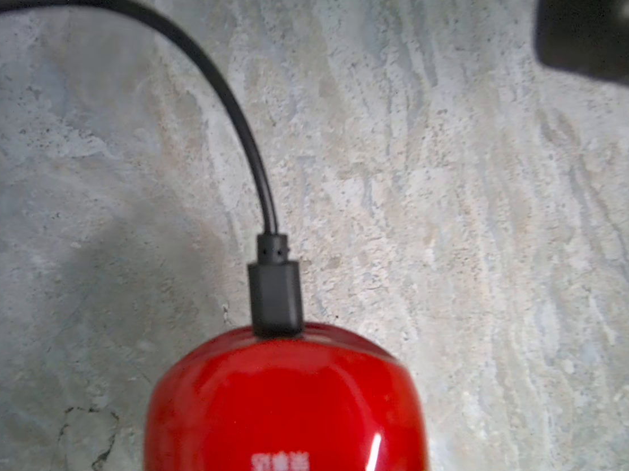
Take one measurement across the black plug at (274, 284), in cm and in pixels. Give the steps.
Real size ≈ 1.1 cm
Endpoints: (249, 287), (299, 283)
Size in pixels = √((299 - 249)² + (287 - 283)²) = 50 px
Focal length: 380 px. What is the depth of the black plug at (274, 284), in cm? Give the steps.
Distance = focal length · real size / size in pixels = 380 · 1.1 / 50 = 8.4 cm
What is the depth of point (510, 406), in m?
0.17
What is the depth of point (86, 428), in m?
0.14
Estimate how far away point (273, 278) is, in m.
0.08
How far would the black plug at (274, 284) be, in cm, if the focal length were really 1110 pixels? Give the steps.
Distance = focal length · real size / size in pixels = 1110 · 1.1 / 50 = 24.4 cm
